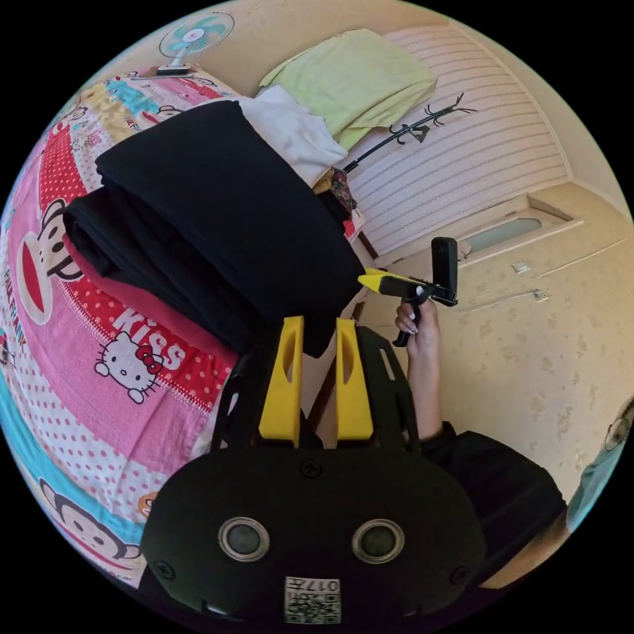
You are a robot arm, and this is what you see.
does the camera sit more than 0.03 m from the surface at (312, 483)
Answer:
yes
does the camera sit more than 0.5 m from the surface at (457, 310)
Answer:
yes
